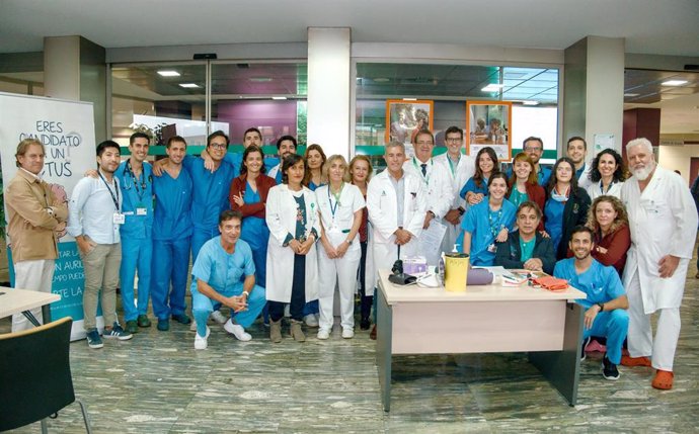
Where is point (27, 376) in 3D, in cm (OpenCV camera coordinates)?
(-118, 59, 173)

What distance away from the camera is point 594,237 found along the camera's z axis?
3.29m

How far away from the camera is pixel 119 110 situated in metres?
6.62

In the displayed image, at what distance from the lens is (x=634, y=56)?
6508 mm

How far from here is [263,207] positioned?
398 cm

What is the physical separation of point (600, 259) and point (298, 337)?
91.9 inches

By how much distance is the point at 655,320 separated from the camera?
14.5 feet

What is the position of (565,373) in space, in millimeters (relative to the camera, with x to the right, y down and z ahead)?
(1293, 939, 2816)

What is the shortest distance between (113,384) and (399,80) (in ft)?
16.3

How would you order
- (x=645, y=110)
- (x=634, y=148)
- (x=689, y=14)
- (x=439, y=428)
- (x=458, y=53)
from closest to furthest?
1. (x=439, y=428)
2. (x=634, y=148)
3. (x=689, y=14)
4. (x=458, y=53)
5. (x=645, y=110)

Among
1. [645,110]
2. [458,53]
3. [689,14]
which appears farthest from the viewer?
[645,110]

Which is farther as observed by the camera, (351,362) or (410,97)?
(410,97)

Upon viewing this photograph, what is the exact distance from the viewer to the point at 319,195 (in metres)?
3.89

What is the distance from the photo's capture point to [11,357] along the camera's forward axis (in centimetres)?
167

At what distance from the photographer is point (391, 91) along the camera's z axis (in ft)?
20.9

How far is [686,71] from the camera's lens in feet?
22.0

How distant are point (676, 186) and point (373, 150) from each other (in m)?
3.75

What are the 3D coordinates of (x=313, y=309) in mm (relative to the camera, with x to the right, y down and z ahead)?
(-325, 833, 4258)

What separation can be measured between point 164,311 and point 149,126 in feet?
11.2

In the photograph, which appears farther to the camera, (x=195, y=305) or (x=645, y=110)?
(x=645, y=110)

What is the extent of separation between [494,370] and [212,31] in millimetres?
4846

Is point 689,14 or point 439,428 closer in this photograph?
point 439,428

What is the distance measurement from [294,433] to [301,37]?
4873 mm
